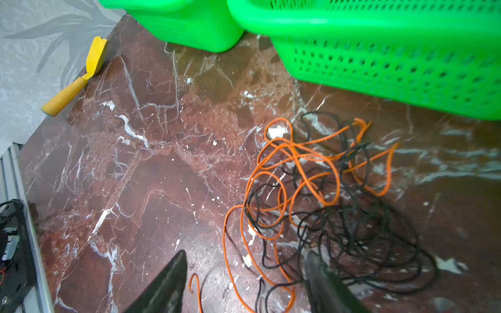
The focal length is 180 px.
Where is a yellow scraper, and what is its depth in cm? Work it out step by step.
Location: (78, 80)
Edge pixels: (50, 115), (107, 40)
Apparent size = sqrt((107 - 50)^2 + (115 - 40)^2) = 94 px
Actual size: about 19.5 cm
Depth = focal length * actual size / apparent size = 180 * 19.5 / 94 = 37.3 cm
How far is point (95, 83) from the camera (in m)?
0.398
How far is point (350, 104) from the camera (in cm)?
17.5
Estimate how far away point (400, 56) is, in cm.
10.6
